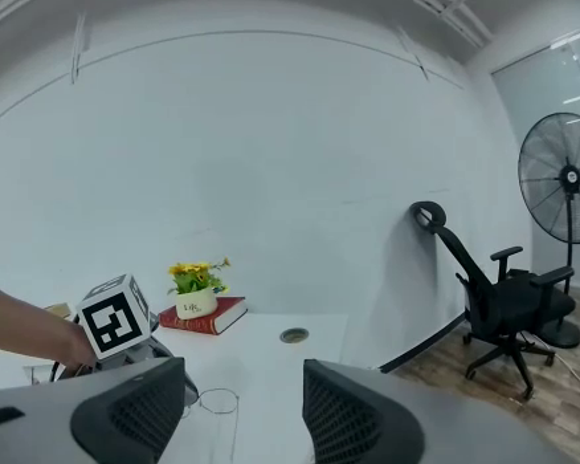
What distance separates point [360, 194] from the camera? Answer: Around 1.095m.
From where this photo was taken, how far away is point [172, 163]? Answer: Around 0.771m.
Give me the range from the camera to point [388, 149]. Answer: Around 1.204m.
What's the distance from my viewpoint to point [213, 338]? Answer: Around 0.457m.
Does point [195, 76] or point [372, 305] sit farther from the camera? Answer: Point [372, 305].
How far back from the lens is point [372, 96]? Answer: Around 1.216m.
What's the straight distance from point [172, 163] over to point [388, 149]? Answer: Around 1.206m.
